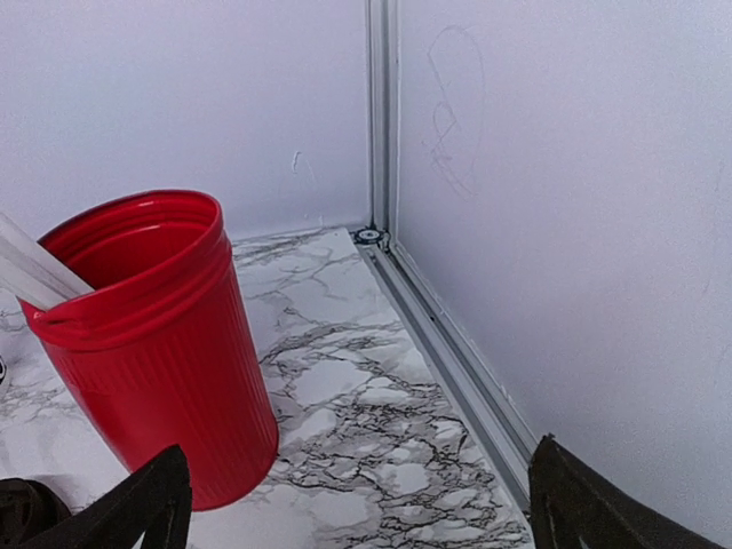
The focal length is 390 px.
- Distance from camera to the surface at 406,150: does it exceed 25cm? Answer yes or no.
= yes
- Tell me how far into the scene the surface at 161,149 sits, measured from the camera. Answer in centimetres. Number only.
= 43.5
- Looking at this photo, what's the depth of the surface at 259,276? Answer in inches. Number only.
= 16.2
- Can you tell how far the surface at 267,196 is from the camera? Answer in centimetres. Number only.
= 50.6
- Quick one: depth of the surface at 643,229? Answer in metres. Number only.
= 0.165
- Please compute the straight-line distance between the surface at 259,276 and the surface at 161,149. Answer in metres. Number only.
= 0.211
